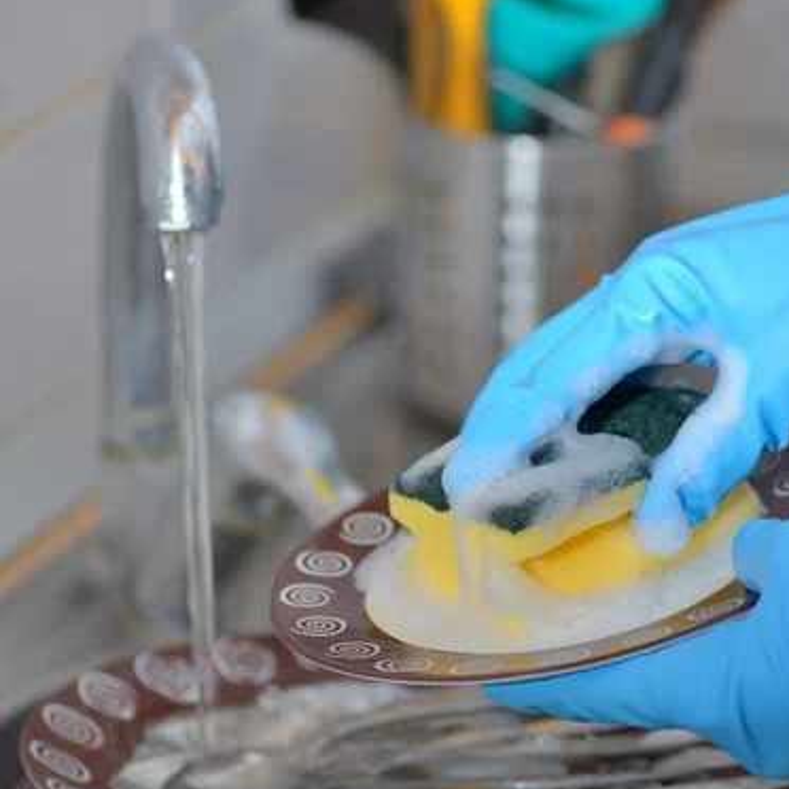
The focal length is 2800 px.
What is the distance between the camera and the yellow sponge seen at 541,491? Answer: 847 millimeters
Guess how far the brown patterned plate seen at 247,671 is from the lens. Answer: 970 millimeters
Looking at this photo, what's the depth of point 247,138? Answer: 1331 millimeters
